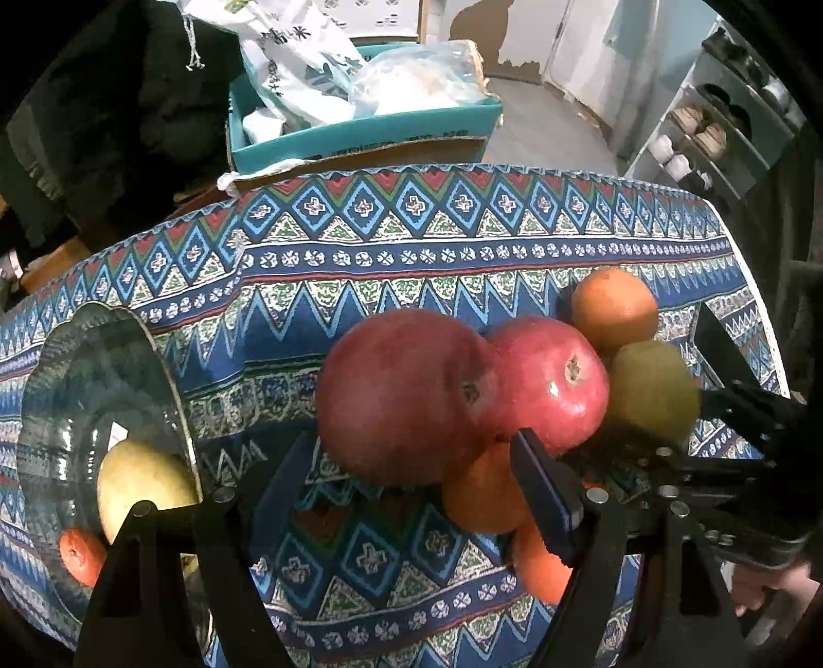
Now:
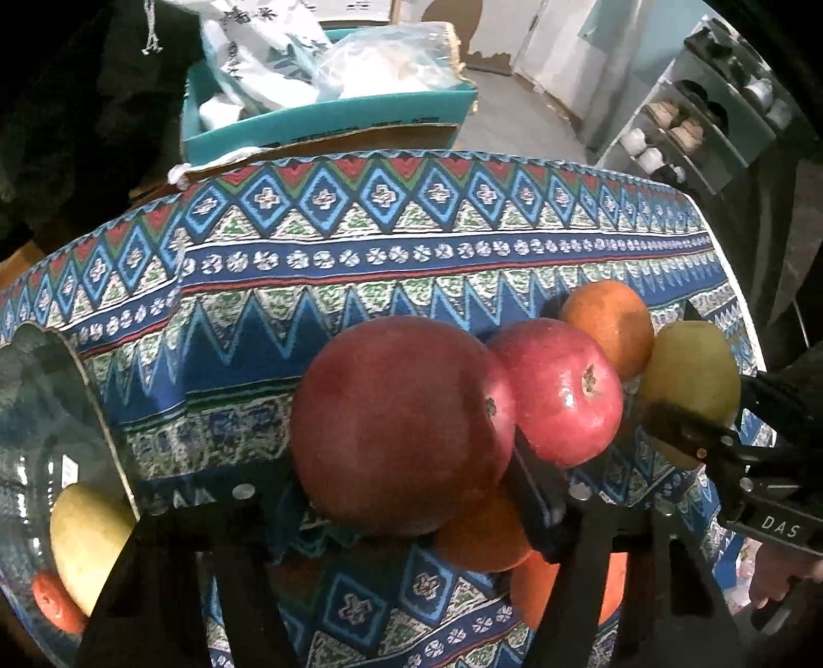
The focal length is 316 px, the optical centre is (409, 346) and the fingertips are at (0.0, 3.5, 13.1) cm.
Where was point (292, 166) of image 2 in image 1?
[336, 179]
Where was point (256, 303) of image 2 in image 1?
[306, 293]
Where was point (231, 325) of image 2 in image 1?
[285, 309]
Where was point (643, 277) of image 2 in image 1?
[658, 280]
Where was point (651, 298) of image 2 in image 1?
[666, 300]
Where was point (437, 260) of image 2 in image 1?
[462, 262]
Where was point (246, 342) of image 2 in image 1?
[297, 323]
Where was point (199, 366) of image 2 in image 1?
[256, 341]
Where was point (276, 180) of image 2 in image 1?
[322, 191]
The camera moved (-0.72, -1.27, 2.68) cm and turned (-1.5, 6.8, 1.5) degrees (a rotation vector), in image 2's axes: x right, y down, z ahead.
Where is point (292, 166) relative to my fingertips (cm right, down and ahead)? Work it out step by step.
In image 1: (336, 179)
Lens distortion: too large to triangulate
Depth by eye ≈ 15.9 cm
Right of the camera ≈ -7.0 cm
Down from the camera ≈ -10.9 cm
From the fingertips = (right, down, depth) − fingertips = (-7.0, -10.9, 15.9) − (0.0, 3.5, 13.1) = (-7.0, -14.4, 2.8) cm
Would the fingertips close on that exact spot? no
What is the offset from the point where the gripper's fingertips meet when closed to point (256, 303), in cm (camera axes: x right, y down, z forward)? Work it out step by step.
In image 1: (306, 293)
Lens distortion: small
Corrected for the turn = (306, 293) rotated by (1.5, -6.8, -1.5) degrees = (260, 285)
Parallax in y = 285 − 303 = -18 px
Pixels from centre = 285 − 346 = -61 px
Depth = (focal length × move down − pixels from centre × move ahead) ÷ parallax = (316 × (-1.27) − (-61) × 2.68) ÷ (-18) = (-401.32 − (-163.48)) ÷ (-18) = -237.84 ÷ (-18) = 13.2 cm
Right of the camera ≈ -7.0 cm
Down from the camera ≈ -2.0 cm
From the fingertips = (right, down, depth) − fingertips = (-7.0, -2.0, 13.2) − (0.0, 3.5, 13.1) = (-7.0, -5.5, 0.1) cm
Would the fingertips close on that exact spot? no
